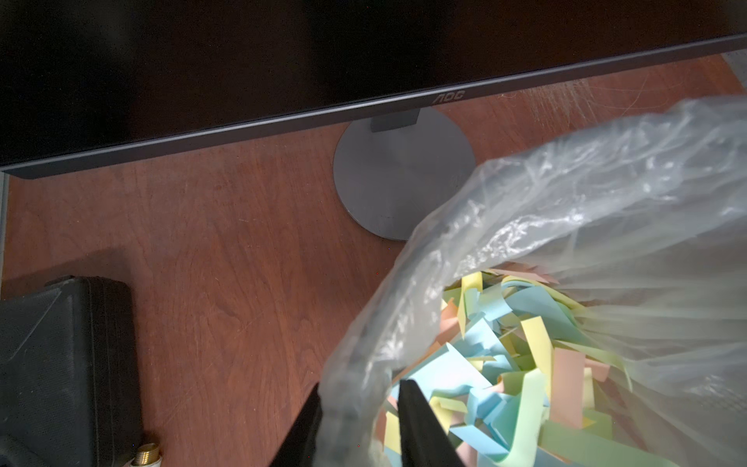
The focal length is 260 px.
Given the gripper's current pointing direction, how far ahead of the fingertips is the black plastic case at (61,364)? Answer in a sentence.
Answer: Only counting the approach direction, the black plastic case at (61,364) is forward of the fingertip plane by 10.5 cm.
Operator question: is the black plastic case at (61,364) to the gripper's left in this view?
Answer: Yes
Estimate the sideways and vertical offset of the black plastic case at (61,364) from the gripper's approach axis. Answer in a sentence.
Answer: In the end effector's frame, pointing the fingers straight at the black plastic case at (61,364) calls for a shift of 28.9 cm left and 12.3 cm down.
